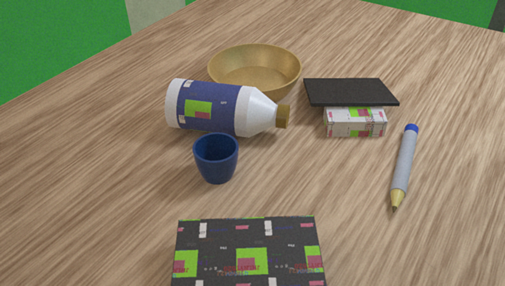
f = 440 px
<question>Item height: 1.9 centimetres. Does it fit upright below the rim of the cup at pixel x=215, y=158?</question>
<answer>Yes</answer>
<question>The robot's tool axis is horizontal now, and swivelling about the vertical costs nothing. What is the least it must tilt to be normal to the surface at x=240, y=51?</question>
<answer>Roughly 20 degrees</answer>
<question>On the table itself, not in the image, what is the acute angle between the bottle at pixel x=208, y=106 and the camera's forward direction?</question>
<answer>Roughly 77 degrees</answer>
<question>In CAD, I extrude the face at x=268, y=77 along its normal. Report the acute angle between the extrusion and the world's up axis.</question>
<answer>Roughly 0 degrees</answer>
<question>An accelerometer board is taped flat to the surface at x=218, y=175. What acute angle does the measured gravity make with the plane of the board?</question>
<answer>Roughly 11 degrees</answer>
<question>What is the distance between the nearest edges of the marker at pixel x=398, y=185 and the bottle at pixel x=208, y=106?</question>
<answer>Roughly 13.5 centimetres</answer>
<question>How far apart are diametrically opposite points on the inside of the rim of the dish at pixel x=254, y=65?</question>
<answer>Roughly 13.1 centimetres</answer>
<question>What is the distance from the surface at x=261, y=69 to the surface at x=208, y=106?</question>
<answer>Roughly 18.5 centimetres</answer>
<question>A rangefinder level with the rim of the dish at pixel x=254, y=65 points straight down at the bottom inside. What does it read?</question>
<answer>Roughly 3.1 centimetres</answer>
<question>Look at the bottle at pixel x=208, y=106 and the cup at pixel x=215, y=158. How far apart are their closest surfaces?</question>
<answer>Roughly 2.6 centimetres</answer>
